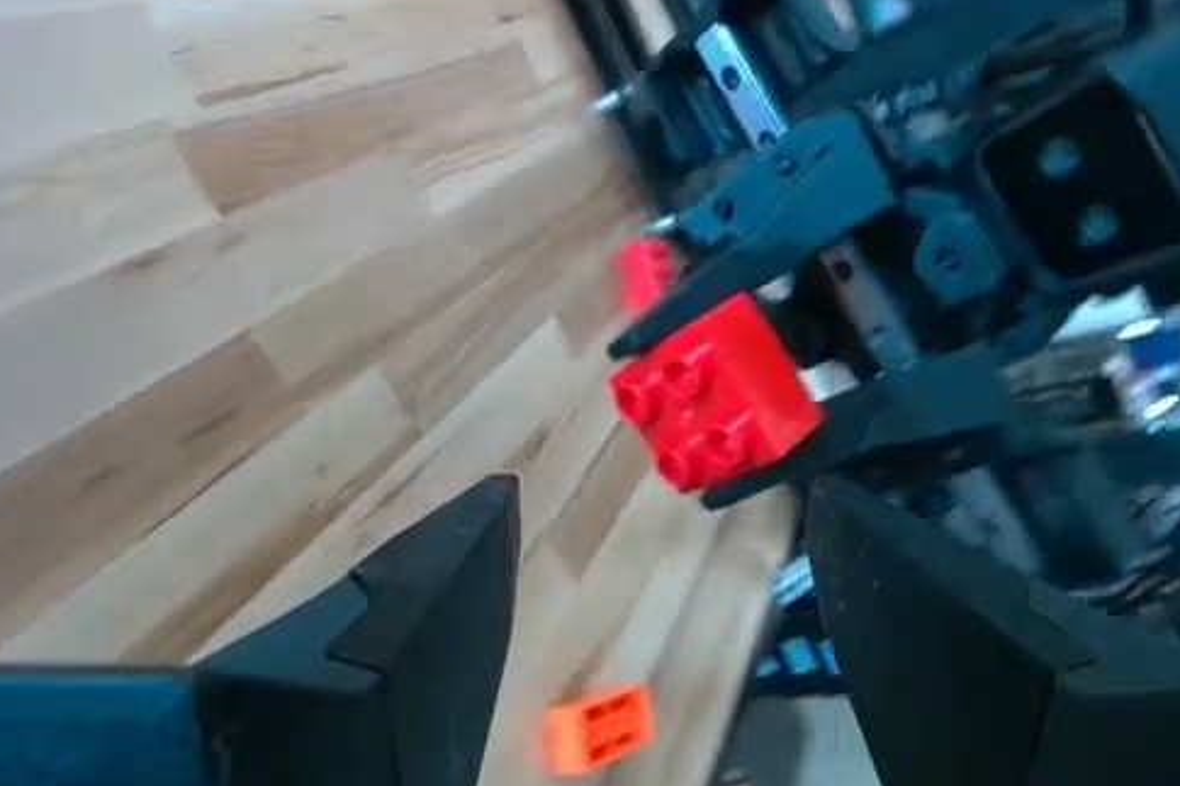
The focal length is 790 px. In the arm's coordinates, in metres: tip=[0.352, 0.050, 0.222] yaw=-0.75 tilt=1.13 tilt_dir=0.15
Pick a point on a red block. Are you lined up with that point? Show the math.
Red block: at (716, 405)
Going straight down, the gripper lands at: (19, 639)
Offset right in the picture ≈ 0.049 m
Offset up in the picture ≈ 0.039 m
Picture right, in the arm's axes = (cos(yaw), sin(yaw)) = (cos(-0.75), sin(-0.75)) = (0.732, -0.682)
Picture up, in the arm's axes = (-sin(yaw), cos(yaw)) = (0.682, 0.732)
Move = offset right × picture right + offset up × picture up = 0.049 × (0.732, -0.682) + 0.039 × (0.682, 0.732) = (0.062, -0.005) m
Goal = tip + move = (0.352, 0.050) + (0.062, -0.005) = (0.414, 0.045) m
Length of the move = √(0.062² + (-0.005)²) = 0.062 m
Lined up (within 0.02 m)? 0.062 ≥ 0.02, so no
